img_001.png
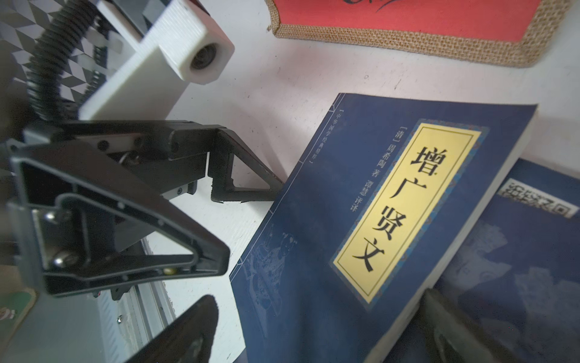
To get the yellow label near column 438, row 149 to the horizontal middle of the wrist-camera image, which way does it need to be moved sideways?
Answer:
left
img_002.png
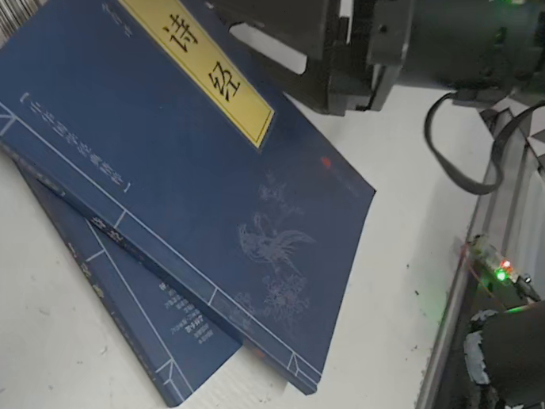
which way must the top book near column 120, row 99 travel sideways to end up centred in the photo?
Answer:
right
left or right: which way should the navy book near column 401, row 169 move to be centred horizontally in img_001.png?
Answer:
left
